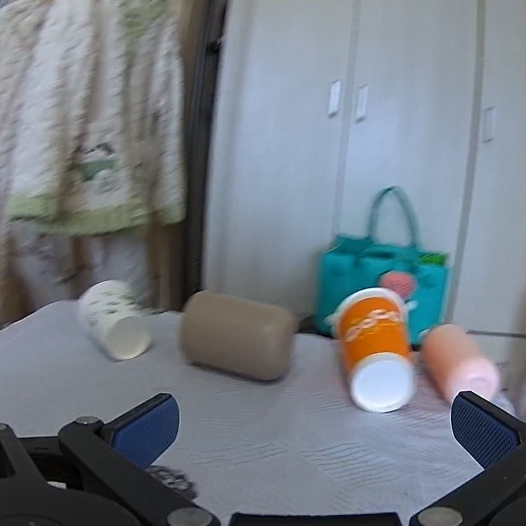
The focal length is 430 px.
Query: Assess: is the tan cup at (x=239, y=335) too wide for a finger spread of 5 inches?
Result: no
Query: Which direction, right or left, would a robot push the orange cup at (x=378, y=354) to get it to the pink cup at (x=459, y=363)?
Result: right
Query: In the picture, would the orange cup at (x=378, y=354) be moved right or left to get to the tan cup at (x=239, y=335)?
Result: left
